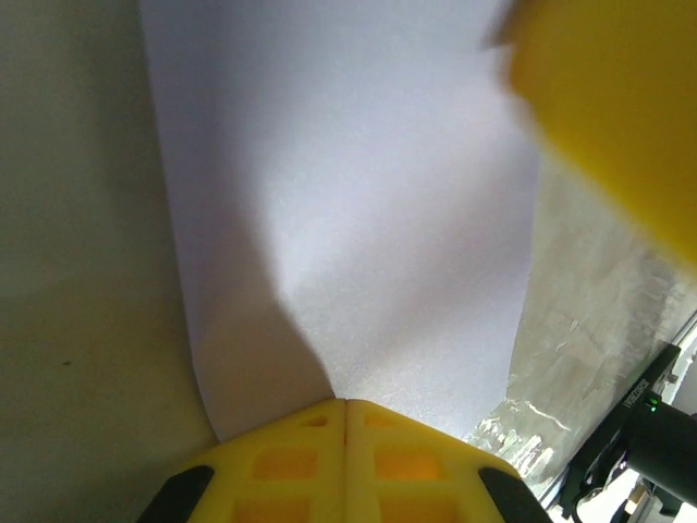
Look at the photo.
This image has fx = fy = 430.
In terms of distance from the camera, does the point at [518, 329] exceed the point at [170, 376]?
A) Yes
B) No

A

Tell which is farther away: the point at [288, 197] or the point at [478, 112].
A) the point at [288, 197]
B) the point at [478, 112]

B

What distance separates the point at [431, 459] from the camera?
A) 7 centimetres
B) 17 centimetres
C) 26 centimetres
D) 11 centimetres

A

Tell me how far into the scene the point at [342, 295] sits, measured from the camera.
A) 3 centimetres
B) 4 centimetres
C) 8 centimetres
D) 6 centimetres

C

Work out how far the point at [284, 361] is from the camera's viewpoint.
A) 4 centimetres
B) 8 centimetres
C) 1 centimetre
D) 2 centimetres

B

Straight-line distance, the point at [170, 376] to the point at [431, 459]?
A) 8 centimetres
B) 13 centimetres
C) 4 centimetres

C

